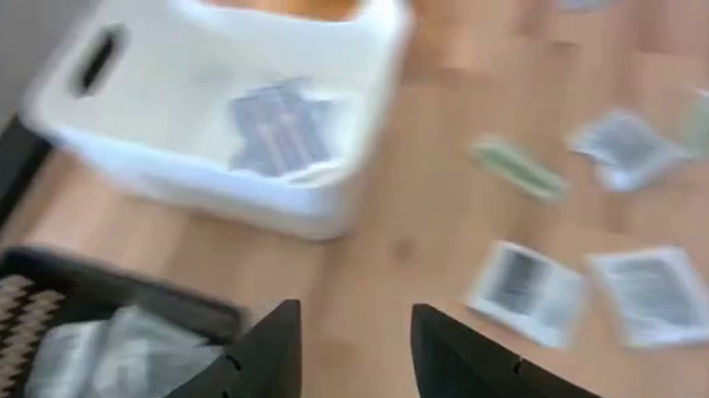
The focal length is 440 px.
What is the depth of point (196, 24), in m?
0.310
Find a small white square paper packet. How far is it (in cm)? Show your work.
Position in the image: (527, 292)
Edges: (485, 271), (577, 317)
Span in the image = √((577 − 485)² + (317 − 271)²) = 103 px
Physical span ≈ 5.6 cm
Depth = focal length × physical span / span in the image = 440 × 5.6 / 103 = 23.9 cm
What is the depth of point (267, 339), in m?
0.083
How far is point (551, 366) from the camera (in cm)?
23.6
